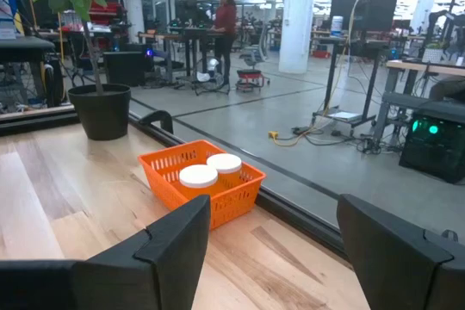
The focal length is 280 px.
[request] Is the white cap at 198,176 on the left or right of the gripper as seen in the photo?
[reply] Left
[request] Is the basket at 234,193 within 2 in of the gripper's line of approach?
[reply] No
[request] Distance from the jaw tips to the basket at 234,193 along the approach axis in inches? No need to be exact.
[reply] Roughly 8 in
